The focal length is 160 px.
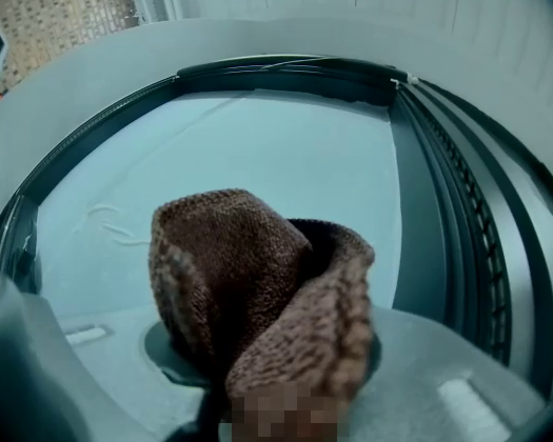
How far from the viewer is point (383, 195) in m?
0.16

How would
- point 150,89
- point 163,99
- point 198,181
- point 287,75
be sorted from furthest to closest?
1. point 163,99
2. point 150,89
3. point 287,75
4. point 198,181

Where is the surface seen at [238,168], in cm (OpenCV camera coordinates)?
(-4.7, -6.5, 18.8)

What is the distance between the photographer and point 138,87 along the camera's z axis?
15.51 inches

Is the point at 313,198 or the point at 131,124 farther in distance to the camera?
the point at 131,124

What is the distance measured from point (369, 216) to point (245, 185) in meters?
0.13

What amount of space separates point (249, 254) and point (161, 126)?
45.5 cm

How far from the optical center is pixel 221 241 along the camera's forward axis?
0.07m

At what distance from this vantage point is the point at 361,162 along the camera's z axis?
190 millimetres

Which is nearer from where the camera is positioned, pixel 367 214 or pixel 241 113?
pixel 367 214

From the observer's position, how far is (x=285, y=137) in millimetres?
232

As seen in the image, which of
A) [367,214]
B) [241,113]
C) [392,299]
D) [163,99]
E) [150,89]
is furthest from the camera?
[163,99]

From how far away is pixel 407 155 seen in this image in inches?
6.60

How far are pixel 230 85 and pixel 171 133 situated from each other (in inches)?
13.44

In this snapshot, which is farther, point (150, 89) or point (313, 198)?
point (150, 89)

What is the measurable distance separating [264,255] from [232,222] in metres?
0.02

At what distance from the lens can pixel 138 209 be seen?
6.09 inches

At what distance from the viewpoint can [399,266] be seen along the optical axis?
11.3 centimetres

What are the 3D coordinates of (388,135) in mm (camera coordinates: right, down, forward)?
(208, -152, 238)

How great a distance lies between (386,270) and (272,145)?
0.20 m

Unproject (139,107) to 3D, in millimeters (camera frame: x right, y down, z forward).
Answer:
(-523, -426, 398)

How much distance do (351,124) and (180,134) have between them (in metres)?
0.34

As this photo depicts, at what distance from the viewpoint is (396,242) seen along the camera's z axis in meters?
0.13
